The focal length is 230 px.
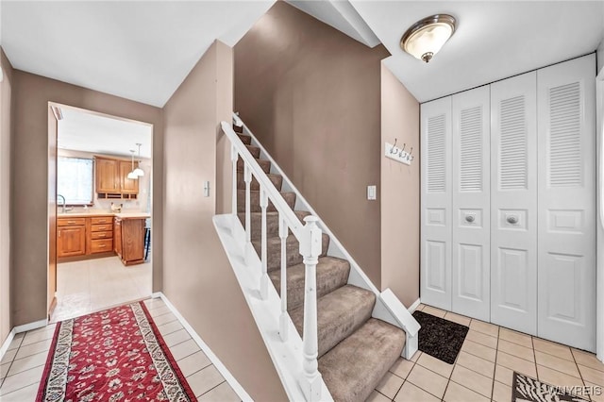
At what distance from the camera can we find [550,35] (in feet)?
5.25

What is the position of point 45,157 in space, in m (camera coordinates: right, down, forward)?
(-2.54, -0.43, 2.26)

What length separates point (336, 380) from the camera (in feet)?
4.14

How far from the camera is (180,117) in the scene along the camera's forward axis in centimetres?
240

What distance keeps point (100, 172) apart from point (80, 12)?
5.12 metres

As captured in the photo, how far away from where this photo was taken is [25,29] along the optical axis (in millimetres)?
1646

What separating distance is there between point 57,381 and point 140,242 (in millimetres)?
3301

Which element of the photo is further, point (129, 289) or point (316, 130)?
point (129, 289)

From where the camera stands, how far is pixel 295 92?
2.69 metres

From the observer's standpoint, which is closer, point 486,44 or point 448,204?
point 486,44

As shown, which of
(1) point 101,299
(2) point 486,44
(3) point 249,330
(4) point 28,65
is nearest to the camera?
(3) point 249,330

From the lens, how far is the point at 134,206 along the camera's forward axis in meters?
6.08

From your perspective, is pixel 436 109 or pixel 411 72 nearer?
pixel 411 72

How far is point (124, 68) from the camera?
2.14m

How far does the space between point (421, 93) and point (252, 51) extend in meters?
2.55

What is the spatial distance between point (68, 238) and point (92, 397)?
4688 millimetres

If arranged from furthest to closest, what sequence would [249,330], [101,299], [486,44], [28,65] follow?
1. [101,299]
2. [28,65]
3. [486,44]
4. [249,330]

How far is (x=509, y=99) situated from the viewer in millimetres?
2105

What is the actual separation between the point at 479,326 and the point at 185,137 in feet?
11.1

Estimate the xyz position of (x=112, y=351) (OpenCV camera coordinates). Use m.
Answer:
(-1.55, 1.24, 1.88)

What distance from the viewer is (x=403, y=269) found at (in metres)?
2.29

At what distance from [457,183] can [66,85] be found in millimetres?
4149

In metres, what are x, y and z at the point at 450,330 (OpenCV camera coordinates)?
(1.35, 1.18, 2.08)
